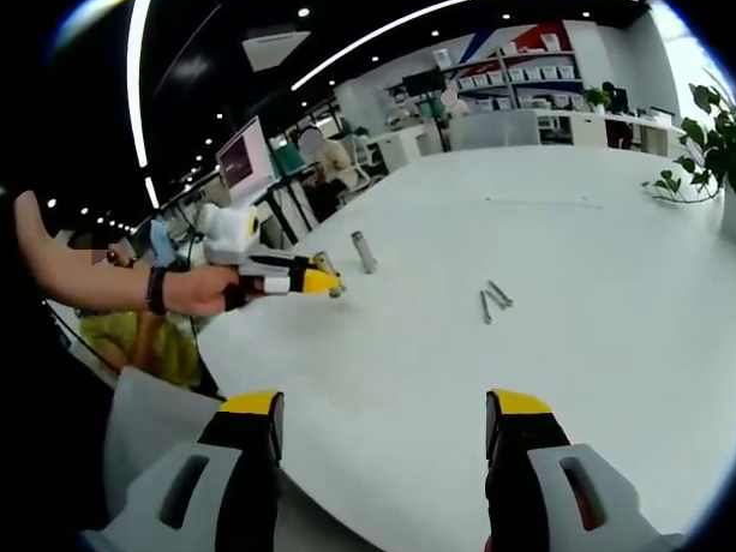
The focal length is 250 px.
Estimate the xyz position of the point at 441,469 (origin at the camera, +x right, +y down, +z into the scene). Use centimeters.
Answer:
(5.6, 15.1, 15.0)

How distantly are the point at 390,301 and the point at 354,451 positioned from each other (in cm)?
20.3

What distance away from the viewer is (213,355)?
402mm

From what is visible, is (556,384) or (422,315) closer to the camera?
(556,384)

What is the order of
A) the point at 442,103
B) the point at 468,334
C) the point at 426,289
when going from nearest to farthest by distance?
the point at 468,334
the point at 426,289
the point at 442,103

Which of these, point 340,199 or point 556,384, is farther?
point 340,199

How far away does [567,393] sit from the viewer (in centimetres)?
14.9

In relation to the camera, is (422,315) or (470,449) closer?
(470,449)

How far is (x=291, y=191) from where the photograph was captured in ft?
6.521

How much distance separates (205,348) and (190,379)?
426 mm

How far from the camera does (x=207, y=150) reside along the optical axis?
4104mm

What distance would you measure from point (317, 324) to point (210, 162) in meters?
5.718

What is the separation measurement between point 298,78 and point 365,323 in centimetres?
529.0

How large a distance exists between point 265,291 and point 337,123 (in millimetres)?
5753

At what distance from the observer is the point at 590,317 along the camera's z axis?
7.47 inches

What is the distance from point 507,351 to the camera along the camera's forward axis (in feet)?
0.700

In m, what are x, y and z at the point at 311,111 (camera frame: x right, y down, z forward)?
(-1.293, -3.704, 4.740)

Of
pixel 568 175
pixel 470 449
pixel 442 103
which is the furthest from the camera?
pixel 442 103

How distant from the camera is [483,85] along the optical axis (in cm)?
352.3

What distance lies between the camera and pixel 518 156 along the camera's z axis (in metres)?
0.700

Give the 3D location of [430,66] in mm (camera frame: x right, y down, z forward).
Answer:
(1186, -4189, 3665)

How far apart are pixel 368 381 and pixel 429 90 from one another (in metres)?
4.080

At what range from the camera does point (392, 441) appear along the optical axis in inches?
7.38
